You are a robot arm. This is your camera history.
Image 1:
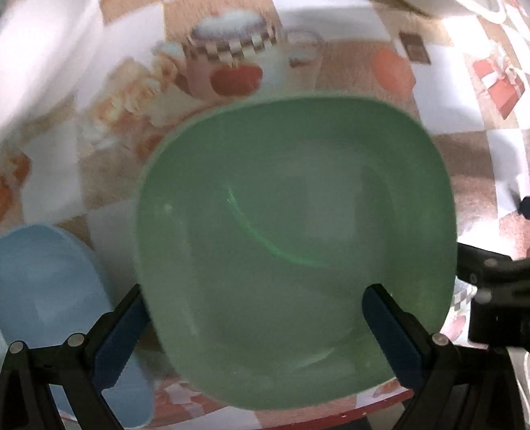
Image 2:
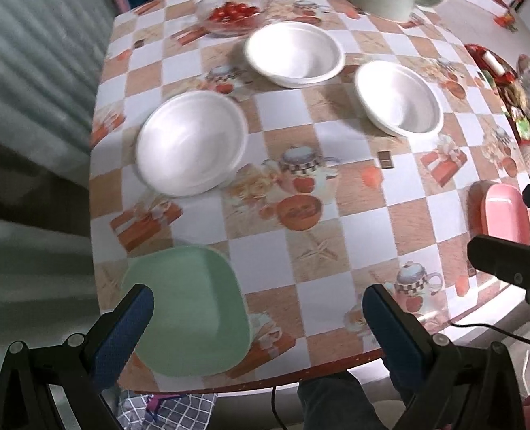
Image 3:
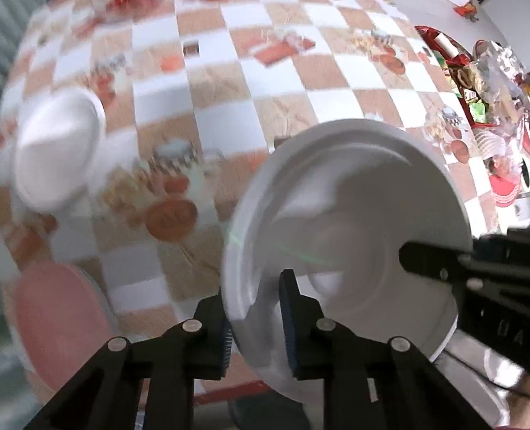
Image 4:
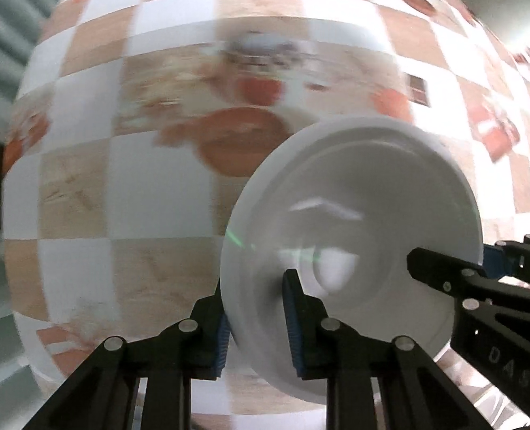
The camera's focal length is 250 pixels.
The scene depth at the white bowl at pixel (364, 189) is 12.5 centimetres.
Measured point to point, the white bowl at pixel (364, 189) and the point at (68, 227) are 17.4 centimetres apart.
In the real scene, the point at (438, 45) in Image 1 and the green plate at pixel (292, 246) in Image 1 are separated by 19.4 centimetres, point to point.
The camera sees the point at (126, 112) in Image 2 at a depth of 30.4 centimetres.
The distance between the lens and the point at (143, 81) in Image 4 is 12.5 centimetres.
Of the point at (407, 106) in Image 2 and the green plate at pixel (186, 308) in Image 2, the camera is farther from the point at (407, 106) in Image 2.
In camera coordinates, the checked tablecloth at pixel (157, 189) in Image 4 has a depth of 12.4 centimetres.
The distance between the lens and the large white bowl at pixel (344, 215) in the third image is 13.2 centimetres.
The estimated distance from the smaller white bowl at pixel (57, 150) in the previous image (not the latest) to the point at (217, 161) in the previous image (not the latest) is 19.1 centimetres.
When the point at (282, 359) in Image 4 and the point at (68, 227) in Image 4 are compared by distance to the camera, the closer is the point at (282, 359) in Image 4.
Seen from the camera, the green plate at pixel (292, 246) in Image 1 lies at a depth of 13.0 centimetres.
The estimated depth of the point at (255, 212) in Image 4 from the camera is 9.4 centimetres.
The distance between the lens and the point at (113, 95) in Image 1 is 12.8 centimetres.
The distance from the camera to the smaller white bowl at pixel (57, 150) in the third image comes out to 20.4 centimetres.
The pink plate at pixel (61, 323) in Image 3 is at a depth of 16.8 centimetres.
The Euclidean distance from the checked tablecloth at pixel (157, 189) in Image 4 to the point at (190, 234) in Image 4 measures 3.0 centimetres.
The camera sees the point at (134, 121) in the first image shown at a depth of 13.0 centimetres.
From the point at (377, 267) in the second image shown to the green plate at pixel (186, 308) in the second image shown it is 21.4 centimetres.
